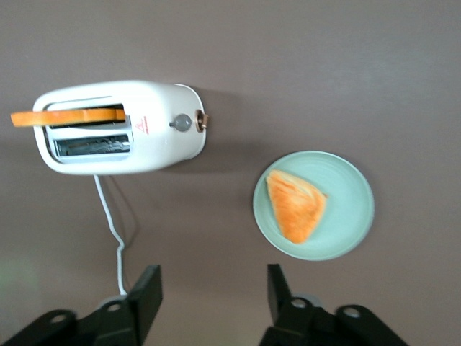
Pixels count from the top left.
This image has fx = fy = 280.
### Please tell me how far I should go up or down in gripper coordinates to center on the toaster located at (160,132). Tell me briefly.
You'd move 79 millimeters up.

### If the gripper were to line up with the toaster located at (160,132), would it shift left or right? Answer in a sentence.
Relative to the gripper, the toaster located at (160,132) is on the left.

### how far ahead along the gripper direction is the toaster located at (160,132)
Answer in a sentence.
Along the gripper's pointing direction, the toaster located at (160,132) lies ahead of the fingertips by 225 millimeters.

